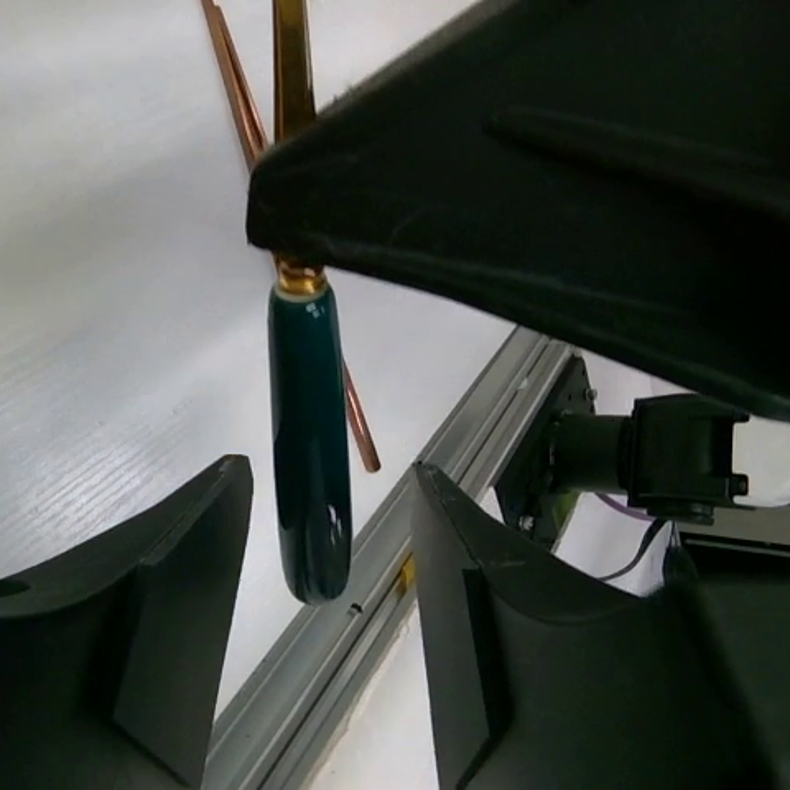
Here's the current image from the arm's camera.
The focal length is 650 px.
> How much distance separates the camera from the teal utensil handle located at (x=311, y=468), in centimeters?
12.1cm
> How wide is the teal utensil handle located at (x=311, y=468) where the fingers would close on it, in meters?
0.014m
